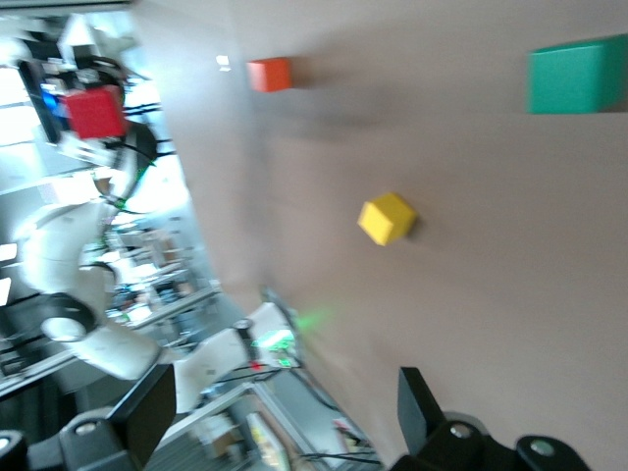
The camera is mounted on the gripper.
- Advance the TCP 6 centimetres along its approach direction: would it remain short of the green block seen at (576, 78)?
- yes
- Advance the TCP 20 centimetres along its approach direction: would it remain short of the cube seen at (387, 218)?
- yes
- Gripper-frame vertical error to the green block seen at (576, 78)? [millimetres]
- The up/down move of the end effector in its own frame that lines it up with the green block seen at (576, 78) is 160 millimetres up.
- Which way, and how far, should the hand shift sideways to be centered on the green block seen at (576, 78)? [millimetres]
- For the green block seen at (576, 78): 197 millimetres to the right.
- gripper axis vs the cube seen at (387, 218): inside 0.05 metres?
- no
